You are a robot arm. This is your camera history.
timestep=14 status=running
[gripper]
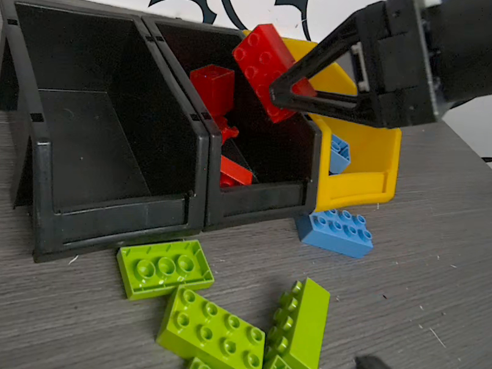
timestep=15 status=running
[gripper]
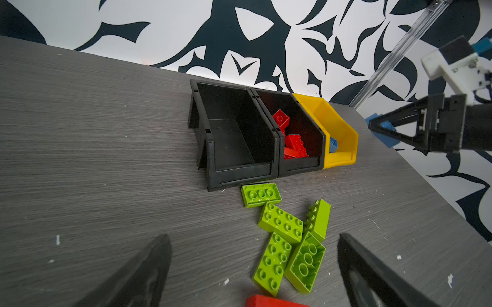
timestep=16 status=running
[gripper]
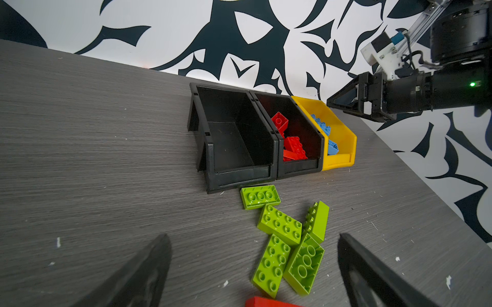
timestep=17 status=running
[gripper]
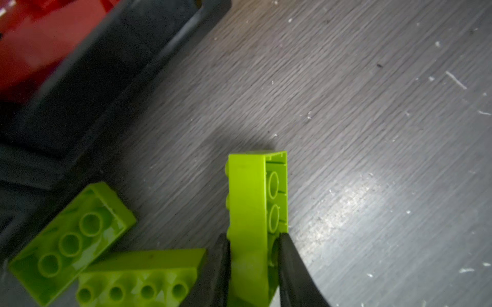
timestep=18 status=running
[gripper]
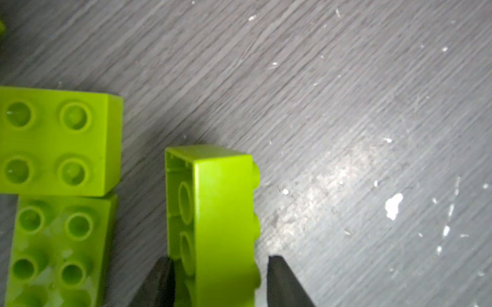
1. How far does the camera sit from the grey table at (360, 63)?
0.11 metres
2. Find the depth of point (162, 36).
0.10 metres
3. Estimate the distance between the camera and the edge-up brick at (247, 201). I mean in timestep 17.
0.08 metres
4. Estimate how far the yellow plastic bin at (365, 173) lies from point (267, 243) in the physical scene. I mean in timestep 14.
0.13 metres
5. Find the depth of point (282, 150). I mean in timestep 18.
0.11 metres
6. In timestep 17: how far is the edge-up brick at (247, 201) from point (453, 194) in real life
0.13 metres
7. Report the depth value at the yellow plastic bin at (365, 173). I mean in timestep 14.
0.45 metres
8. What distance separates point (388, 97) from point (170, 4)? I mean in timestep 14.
0.44 metres
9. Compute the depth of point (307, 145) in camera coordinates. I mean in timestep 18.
0.11 metres
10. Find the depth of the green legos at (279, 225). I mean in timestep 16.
0.25 metres
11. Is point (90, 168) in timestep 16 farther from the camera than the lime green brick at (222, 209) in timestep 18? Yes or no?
Yes
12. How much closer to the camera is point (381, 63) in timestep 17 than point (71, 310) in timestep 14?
0.13 metres
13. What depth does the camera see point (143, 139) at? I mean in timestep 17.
0.11 metres
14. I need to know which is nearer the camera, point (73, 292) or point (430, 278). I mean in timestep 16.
Point (73, 292)
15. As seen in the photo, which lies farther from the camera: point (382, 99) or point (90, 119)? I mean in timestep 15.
Point (382, 99)
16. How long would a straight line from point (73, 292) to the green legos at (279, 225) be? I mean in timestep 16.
0.23 metres
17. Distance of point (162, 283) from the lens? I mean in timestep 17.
0.09 metres
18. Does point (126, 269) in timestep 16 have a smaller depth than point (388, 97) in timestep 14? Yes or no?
Yes
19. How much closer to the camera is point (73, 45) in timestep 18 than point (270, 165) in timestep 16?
0.20 metres
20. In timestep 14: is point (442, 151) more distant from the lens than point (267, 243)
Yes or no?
Yes
